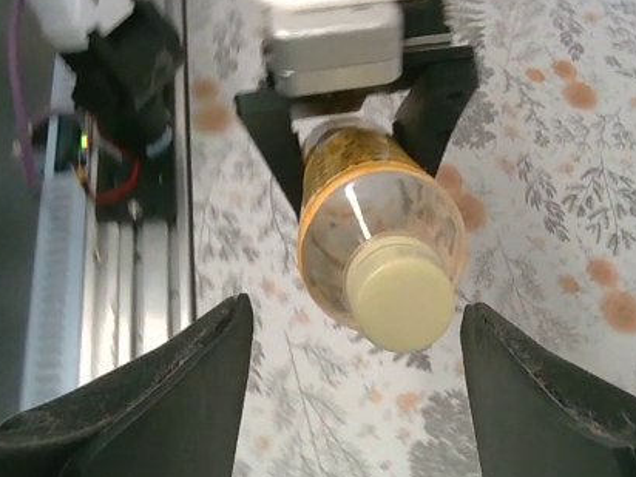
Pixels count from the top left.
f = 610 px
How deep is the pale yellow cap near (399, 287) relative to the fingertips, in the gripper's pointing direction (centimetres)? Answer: 1.7
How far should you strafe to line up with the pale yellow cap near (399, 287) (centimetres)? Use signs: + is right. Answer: 1.2
